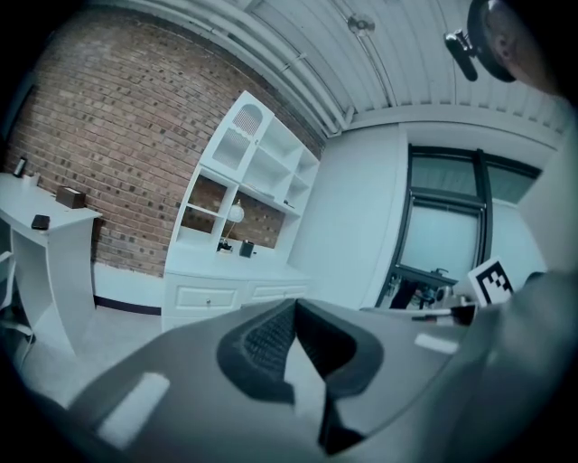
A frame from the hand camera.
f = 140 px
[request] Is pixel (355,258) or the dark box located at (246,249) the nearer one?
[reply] The dark box located at (246,249) is nearer the lens.
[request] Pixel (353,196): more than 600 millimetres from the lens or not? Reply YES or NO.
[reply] YES
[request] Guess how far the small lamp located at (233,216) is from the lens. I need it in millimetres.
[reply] It's 909 millimetres away.
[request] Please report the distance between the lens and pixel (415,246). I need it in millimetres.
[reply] The depth is 1117 millimetres.
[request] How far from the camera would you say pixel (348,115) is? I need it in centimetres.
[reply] Pixel (348,115) sits about 141.0 centimetres away.
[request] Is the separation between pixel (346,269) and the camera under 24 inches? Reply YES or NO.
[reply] NO
